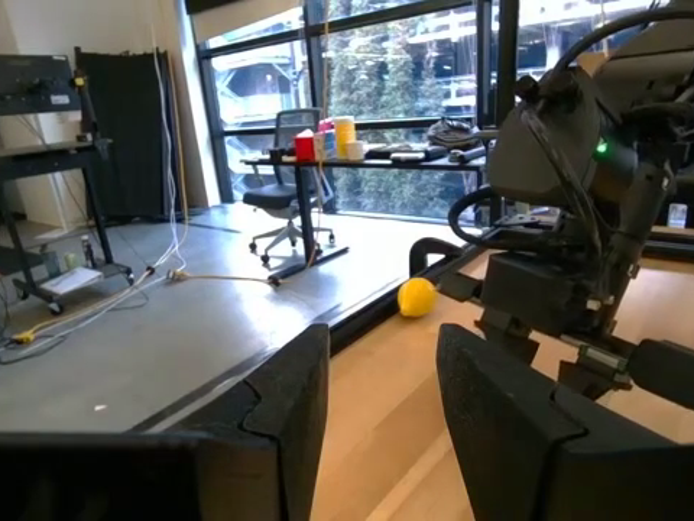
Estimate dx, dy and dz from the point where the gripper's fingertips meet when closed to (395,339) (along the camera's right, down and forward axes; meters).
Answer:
(0.040, 0.061, 0.372)

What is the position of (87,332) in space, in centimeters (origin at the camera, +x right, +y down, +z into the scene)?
(-123.1, 34.0, 219.6)

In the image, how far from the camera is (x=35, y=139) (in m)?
3.255

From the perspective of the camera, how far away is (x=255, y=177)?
3.710 meters

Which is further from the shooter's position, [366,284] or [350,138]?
[366,284]

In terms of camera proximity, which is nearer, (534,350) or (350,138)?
(534,350)

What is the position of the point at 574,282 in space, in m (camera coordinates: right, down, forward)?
(0.126, 0.012, 0.259)

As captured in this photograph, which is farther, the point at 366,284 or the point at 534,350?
the point at 366,284

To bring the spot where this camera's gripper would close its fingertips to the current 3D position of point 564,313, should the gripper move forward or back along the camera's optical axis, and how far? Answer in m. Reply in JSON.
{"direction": "forward", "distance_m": 0.156}

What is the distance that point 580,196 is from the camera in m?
0.248

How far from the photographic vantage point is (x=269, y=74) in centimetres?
390.5

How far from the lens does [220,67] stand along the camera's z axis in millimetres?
4087

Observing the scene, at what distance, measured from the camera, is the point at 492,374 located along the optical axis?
0.078 meters

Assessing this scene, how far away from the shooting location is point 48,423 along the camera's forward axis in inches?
61.35

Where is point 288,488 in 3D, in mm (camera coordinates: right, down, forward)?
(-8, 31, 64)

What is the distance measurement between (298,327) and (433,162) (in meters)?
0.918

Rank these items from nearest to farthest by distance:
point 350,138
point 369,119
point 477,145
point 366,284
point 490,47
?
point 477,145, point 350,138, point 366,284, point 490,47, point 369,119

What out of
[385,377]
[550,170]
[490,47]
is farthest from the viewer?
[490,47]

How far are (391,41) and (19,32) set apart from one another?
2689 millimetres

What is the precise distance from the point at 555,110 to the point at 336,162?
1921mm

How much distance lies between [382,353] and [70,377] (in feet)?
5.969

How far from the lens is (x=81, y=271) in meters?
2.691

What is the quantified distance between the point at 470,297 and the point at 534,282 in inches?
3.12

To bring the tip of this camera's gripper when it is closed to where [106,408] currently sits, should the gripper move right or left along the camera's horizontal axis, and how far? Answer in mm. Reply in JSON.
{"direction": "left", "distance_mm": 850}

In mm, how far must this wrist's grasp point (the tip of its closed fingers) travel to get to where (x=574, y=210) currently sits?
193

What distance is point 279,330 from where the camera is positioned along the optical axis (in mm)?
2078

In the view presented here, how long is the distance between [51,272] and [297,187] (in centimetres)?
149.8
